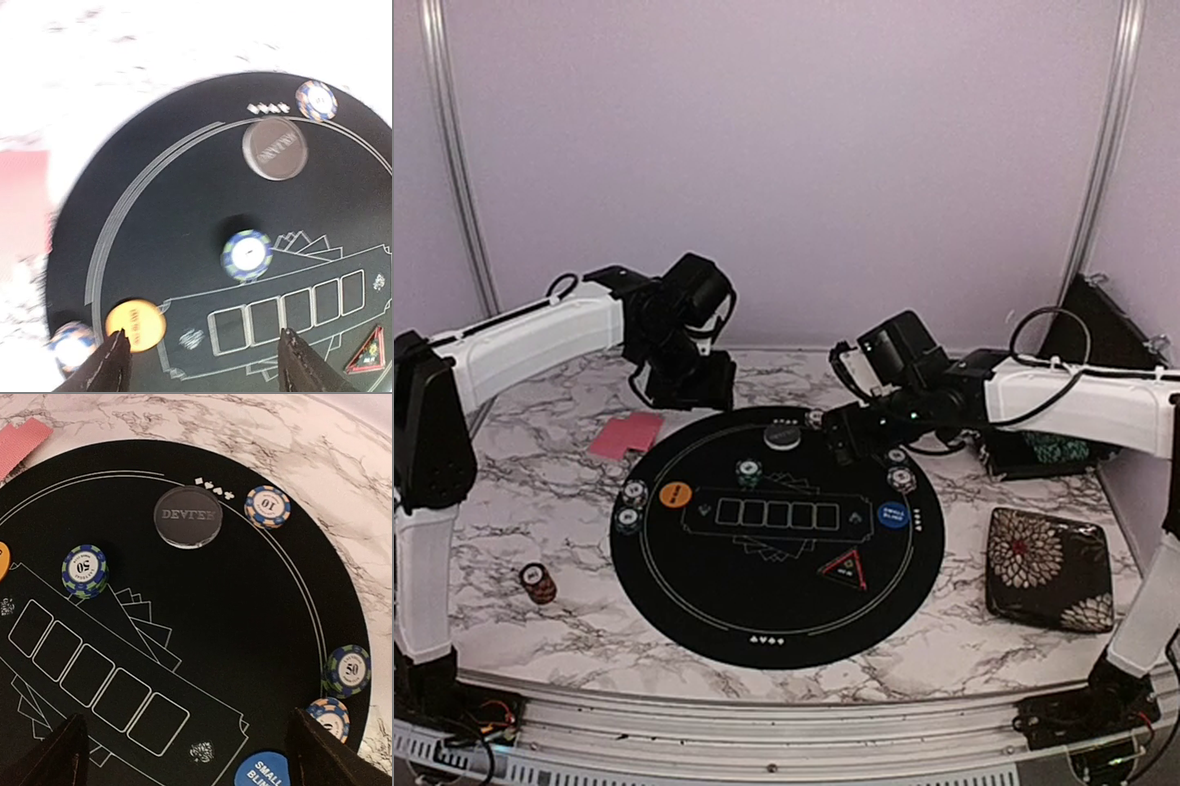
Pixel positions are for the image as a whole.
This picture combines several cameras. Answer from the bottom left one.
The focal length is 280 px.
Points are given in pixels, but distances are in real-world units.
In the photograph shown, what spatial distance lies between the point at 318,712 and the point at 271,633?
74mm

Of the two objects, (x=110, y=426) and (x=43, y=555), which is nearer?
(x=43, y=555)

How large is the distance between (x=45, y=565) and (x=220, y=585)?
0.533 feet

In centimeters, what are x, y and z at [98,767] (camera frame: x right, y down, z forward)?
(-8.0, 14.9, 19.3)

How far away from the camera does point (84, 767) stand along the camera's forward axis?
0.274ft

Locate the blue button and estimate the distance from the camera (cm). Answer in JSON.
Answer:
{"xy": [265, 773], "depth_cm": 18.9}

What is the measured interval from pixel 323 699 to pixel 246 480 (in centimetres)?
20.7

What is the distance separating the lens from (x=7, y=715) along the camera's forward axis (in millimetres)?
203

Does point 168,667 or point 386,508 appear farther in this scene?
point 386,508

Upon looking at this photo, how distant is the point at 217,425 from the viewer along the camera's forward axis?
0.281 meters

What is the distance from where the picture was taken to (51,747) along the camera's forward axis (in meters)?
0.066

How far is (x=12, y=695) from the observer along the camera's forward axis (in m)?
0.208

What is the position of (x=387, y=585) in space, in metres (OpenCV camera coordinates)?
(0.188, -0.004, 0.233)

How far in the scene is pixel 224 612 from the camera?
22.6 cm

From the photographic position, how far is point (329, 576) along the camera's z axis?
0.233 metres

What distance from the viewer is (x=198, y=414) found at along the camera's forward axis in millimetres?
286

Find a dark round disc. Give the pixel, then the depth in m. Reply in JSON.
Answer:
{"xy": [188, 515], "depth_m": 0.240}

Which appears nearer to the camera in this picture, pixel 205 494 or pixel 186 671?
pixel 186 671

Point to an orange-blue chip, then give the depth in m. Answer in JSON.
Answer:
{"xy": [267, 507], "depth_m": 0.235}

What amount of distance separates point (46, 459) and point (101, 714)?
0.284 metres
